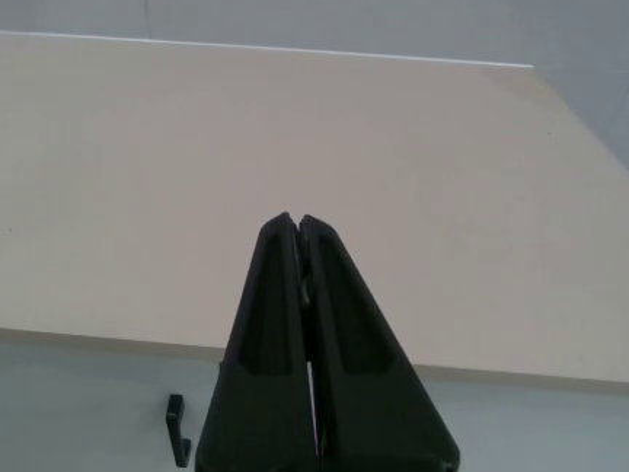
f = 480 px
- How much is the distance from the surface at [376, 184] to the surface at [31, 213]? Roughly is fine.
- 30cm
- Tell me the distance from the viewpoint to the surface at [376, 184]. Roughly is fine.
- 45cm
- Along the camera's optical axis, how much farther is the surface at [178, 436] than the surface at [16, 264]? Roughly is fine.
- 8cm
- Range to the surface at [31, 213]? Roughly is fine.
- 37cm
- Judging from the image, how far is the surface at [178, 436] from the surface at [16, 264]? Roughly is fine.
- 20cm
